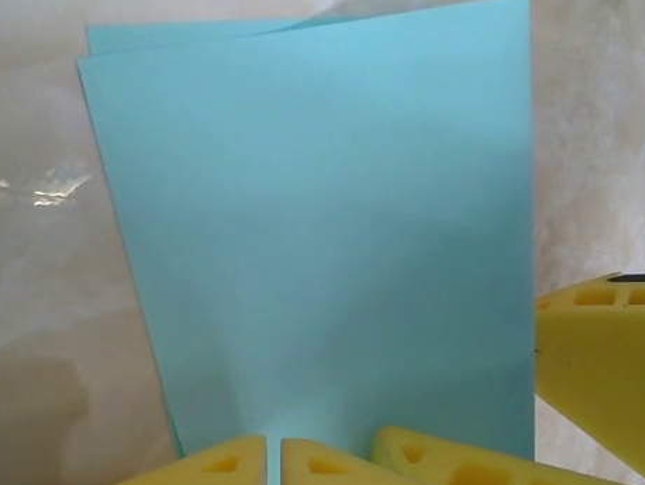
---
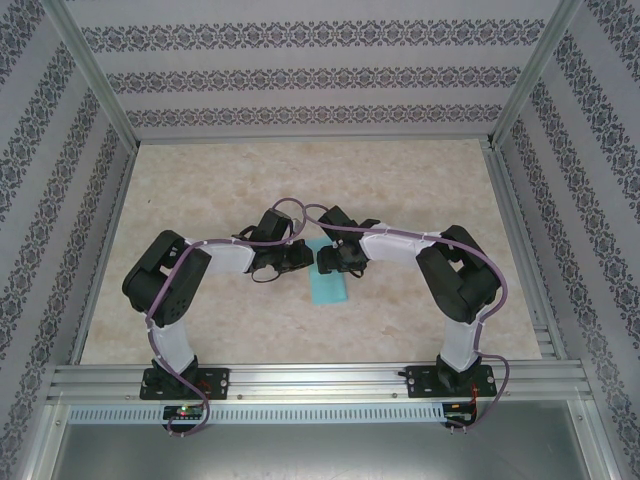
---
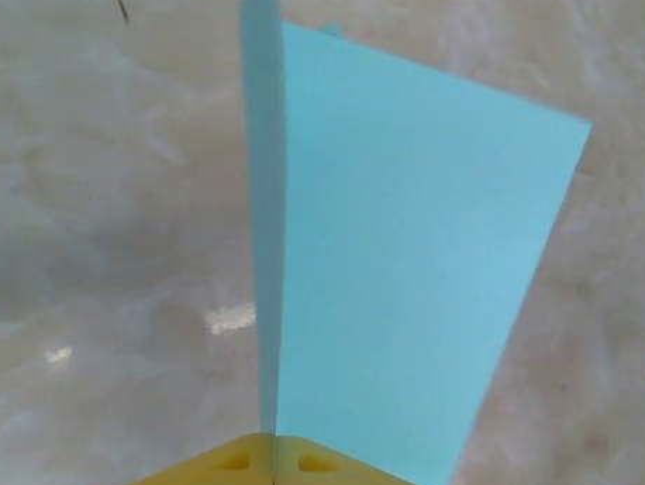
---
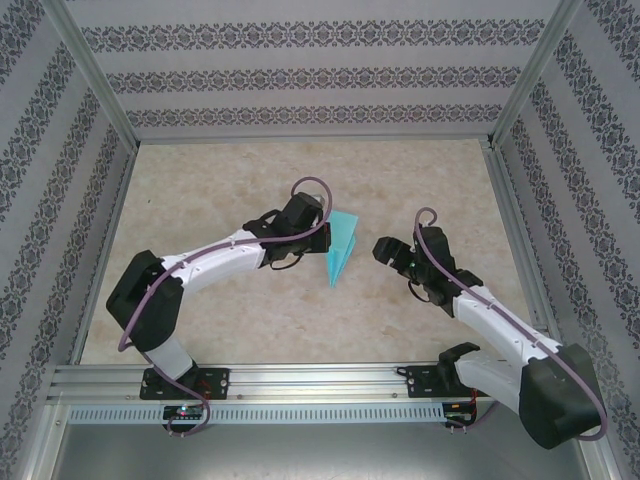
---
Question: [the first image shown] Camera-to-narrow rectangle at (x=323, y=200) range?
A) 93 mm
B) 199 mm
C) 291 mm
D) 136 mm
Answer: A

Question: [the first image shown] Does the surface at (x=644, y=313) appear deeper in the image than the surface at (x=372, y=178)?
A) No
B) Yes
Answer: B

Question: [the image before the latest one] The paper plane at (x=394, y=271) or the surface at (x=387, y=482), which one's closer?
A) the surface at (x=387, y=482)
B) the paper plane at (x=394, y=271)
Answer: A

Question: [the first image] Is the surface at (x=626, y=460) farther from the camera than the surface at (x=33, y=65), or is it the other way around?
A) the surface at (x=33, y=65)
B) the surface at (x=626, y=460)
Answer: B

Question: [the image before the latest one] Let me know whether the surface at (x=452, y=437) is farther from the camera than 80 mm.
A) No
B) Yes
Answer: B

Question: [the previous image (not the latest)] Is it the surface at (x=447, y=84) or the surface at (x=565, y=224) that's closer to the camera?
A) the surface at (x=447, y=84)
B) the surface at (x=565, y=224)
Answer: A

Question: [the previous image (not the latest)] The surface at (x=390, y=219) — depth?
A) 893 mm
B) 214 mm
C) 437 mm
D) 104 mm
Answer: D

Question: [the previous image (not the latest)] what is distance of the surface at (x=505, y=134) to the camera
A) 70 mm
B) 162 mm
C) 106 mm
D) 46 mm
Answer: C

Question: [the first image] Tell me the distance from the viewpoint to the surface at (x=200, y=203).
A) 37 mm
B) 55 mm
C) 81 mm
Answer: C

